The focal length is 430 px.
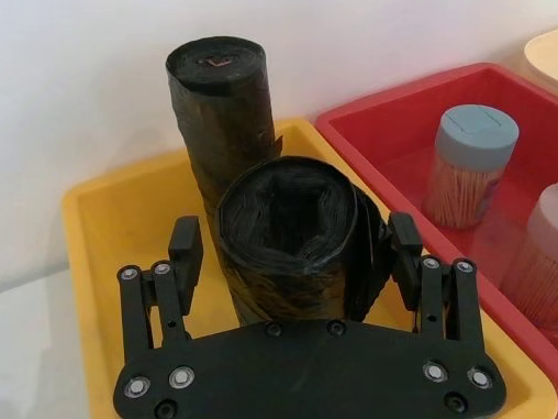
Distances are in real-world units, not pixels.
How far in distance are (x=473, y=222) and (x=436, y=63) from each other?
0.467ft

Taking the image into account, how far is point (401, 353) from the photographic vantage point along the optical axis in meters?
0.112

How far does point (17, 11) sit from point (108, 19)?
0.042 meters

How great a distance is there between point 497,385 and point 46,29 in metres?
0.242

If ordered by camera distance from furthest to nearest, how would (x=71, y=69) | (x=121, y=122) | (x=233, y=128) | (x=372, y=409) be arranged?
(x=121, y=122), (x=71, y=69), (x=233, y=128), (x=372, y=409)

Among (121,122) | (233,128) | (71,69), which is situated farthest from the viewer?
(121,122)

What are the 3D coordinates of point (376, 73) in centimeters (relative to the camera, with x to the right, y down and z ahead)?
(7.8, -11.0, 34.2)

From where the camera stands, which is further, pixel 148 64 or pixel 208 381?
pixel 148 64

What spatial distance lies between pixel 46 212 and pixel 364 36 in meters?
0.255

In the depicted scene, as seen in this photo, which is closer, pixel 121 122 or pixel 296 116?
pixel 121 122

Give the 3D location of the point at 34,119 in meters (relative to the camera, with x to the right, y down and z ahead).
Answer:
(-0.137, -0.050, 0.239)

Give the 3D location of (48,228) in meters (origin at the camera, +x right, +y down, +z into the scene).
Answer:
(-0.158, 0.013, 0.296)

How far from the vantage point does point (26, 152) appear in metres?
0.251

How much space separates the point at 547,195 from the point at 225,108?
0.609 ft

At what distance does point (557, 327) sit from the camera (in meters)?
0.264

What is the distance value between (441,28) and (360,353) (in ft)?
1.042

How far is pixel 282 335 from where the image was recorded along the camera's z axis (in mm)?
119

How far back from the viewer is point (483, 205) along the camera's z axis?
317mm

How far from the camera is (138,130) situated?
0.895 feet

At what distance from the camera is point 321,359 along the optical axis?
4.41 inches

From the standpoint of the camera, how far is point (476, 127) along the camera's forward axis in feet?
0.954

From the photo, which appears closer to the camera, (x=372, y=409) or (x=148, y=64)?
(x=372, y=409)

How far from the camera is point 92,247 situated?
26.8cm
